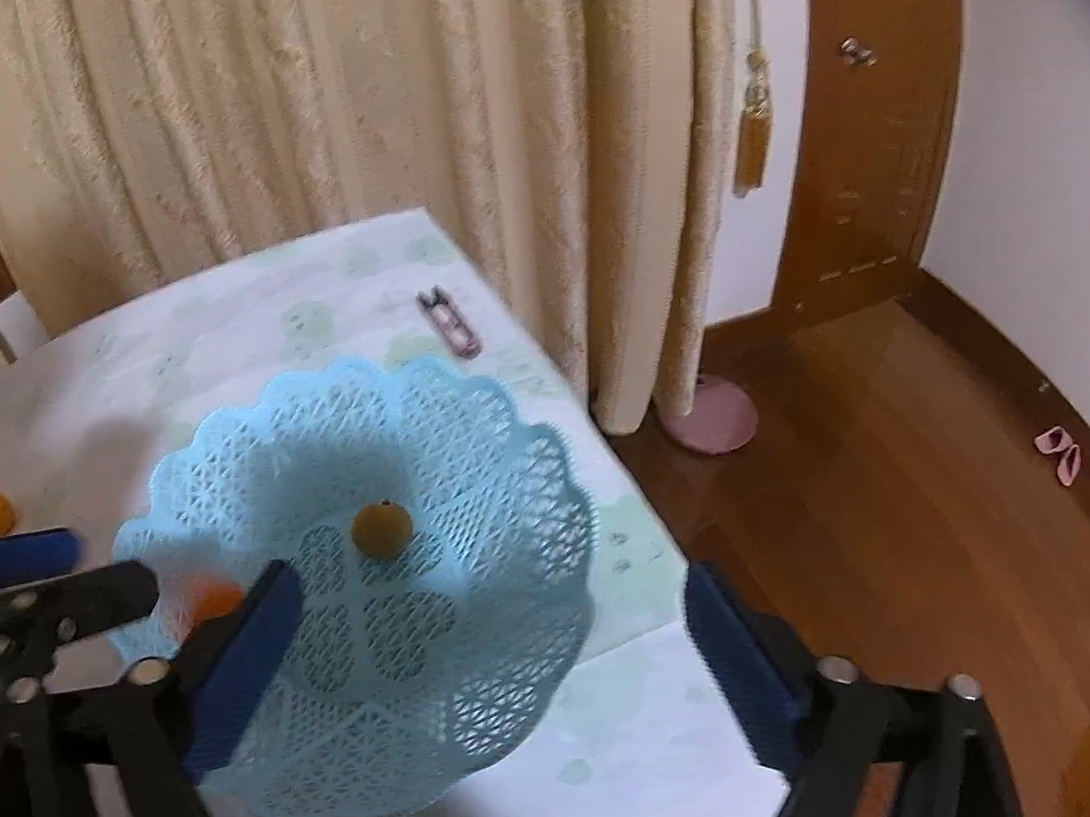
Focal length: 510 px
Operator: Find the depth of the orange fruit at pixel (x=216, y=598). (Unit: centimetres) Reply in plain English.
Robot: Along the camera's viewing axis, the orange fruit at pixel (x=216, y=598) is 18.7 centimetres out.
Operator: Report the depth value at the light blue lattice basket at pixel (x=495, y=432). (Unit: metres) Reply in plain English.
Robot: The light blue lattice basket at pixel (x=495, y=432) is at a depth of 0.231 metres.
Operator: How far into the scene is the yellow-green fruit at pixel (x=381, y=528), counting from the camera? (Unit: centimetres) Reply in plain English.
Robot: The distance from the camera to the yellow-green fruit at pixel (x=381, y=528) is 22.2 centimetres.
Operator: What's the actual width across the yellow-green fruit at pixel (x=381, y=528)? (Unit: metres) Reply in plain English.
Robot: Measured across, the yellow-green fruit at pixel (x=381, y=528) comes to 0.027 metres.
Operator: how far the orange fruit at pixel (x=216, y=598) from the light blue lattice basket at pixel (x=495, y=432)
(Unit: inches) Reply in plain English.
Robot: distance from the orange fruit at pixel (x=216, y=598) to the light blue lattice basket at pixel (x=495, y=432) is roughly 5.8 inches
